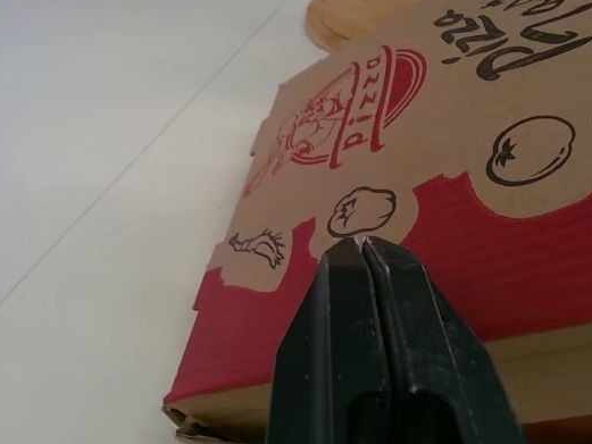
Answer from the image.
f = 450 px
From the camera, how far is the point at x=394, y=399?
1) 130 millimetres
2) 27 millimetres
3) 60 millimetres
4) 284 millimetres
3
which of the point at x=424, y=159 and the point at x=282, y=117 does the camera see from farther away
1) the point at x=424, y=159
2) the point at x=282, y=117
2
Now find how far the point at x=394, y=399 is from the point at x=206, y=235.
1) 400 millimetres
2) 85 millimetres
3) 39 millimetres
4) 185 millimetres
4
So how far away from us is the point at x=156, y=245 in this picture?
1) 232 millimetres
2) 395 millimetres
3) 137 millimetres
1
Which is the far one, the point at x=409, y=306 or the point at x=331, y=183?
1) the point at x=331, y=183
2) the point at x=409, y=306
1
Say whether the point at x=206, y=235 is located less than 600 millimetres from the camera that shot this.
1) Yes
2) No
1
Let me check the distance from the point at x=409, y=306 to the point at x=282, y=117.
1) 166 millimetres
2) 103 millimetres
1
